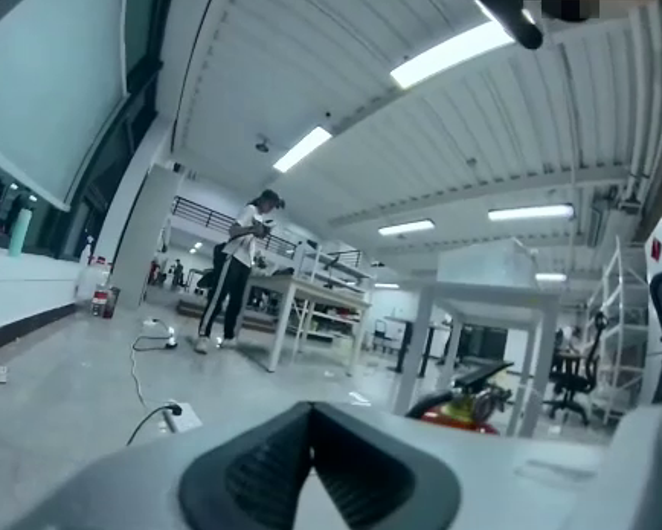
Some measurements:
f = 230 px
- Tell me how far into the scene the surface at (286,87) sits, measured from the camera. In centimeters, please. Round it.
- I'd say 222 centimeters.
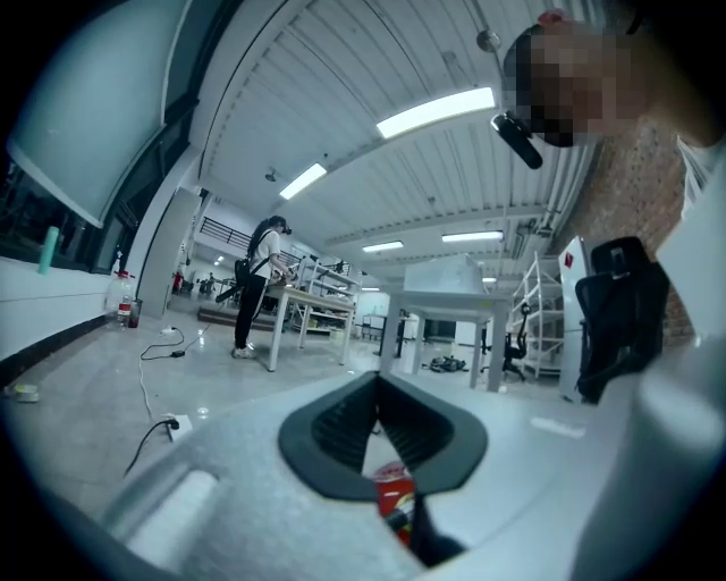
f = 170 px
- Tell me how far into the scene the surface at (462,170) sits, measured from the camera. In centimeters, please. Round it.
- I'd say 198 centimeters.
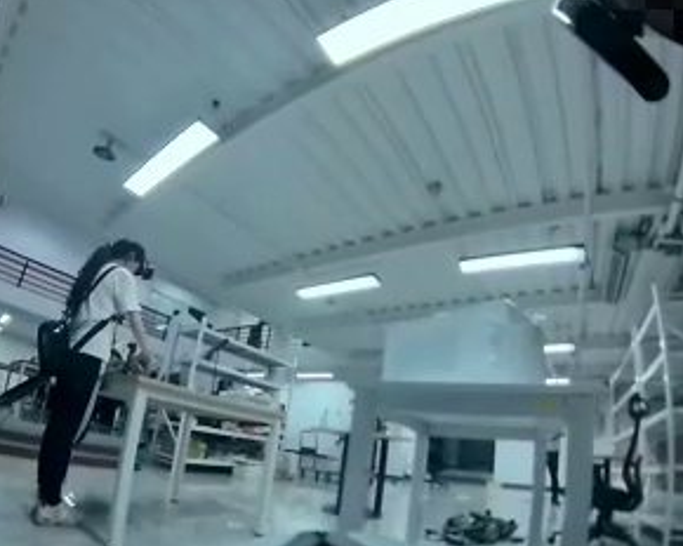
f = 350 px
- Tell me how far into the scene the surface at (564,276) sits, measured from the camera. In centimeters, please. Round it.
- I'd say 405 centimeters.
